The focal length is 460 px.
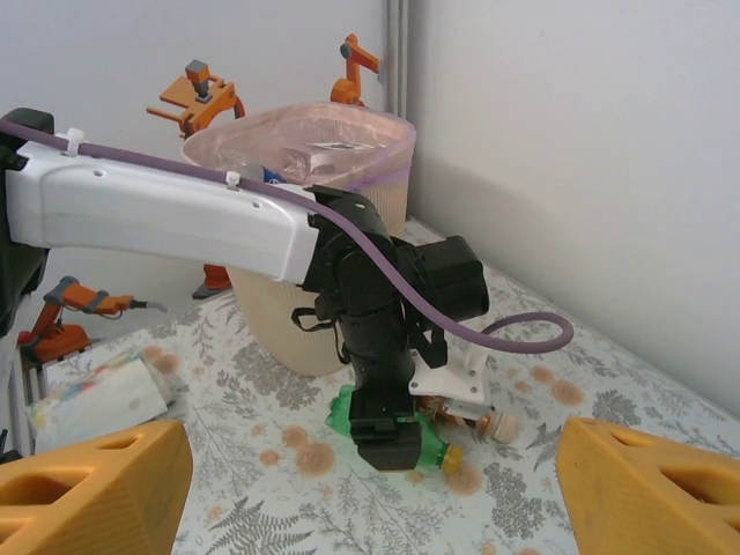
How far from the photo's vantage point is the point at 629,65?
565 mm

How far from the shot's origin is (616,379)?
2.041ft

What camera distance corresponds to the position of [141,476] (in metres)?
0.076

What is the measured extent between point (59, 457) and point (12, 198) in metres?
0.237

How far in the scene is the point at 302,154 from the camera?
68.1 centimetres

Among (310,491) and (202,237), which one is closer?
(202,237)

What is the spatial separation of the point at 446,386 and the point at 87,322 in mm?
640

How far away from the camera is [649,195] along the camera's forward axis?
0.602 metres

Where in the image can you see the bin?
(278,312)

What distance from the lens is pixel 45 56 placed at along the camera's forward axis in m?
0.561

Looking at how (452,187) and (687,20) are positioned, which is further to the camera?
(452,187)

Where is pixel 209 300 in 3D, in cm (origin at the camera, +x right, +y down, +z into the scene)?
(-27.9, 4.1, 78.7)

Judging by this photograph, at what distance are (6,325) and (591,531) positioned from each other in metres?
0.337

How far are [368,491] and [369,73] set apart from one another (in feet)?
2.295

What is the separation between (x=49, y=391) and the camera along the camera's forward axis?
0.638 meters

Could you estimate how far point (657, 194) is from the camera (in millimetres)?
593

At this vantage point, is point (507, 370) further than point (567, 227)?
No

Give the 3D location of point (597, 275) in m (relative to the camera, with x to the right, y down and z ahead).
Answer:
(0.356, -0.001, 0.714)
